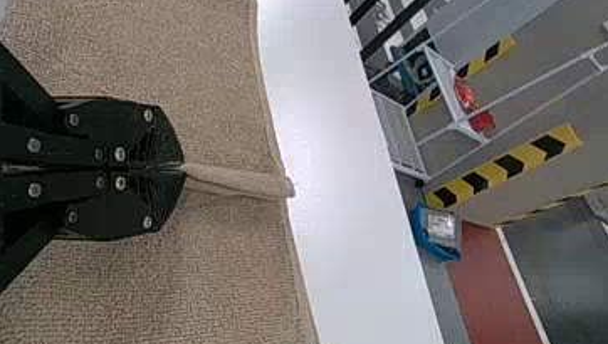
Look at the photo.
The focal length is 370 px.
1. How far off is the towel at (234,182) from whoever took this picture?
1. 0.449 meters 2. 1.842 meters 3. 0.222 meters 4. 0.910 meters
3
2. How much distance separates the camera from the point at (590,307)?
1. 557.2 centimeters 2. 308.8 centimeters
2
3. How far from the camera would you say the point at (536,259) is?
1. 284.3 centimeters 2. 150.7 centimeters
1
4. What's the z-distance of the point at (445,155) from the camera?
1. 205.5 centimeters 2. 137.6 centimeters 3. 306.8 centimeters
1
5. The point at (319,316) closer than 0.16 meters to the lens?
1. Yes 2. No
2
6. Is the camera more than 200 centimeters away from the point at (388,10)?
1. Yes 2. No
1
